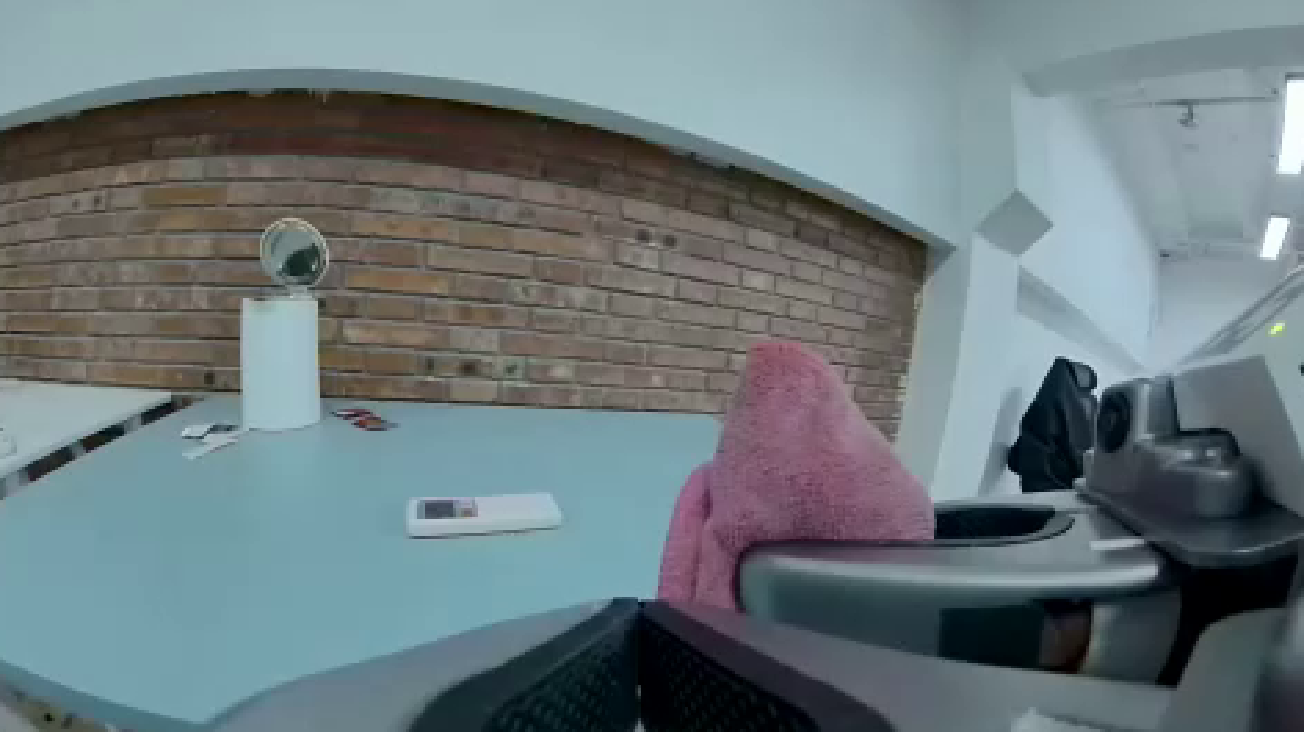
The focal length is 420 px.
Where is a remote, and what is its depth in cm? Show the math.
Location: (534, 509)
Opposite edges: (406, 518), (558, 511)
Size in pixels = sqrt((558 - 406)^2 + (518 - 511)^2) = 152 px
True size: about 15.4 cm
Depth = focal length * true size / size in pixels = 420 * 15.4 / 152 = 42.6 cm
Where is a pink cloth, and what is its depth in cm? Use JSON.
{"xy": [799, 470], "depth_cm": 11.0}
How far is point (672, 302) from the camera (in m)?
1.02
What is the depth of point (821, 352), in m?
1.22
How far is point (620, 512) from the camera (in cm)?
48.4
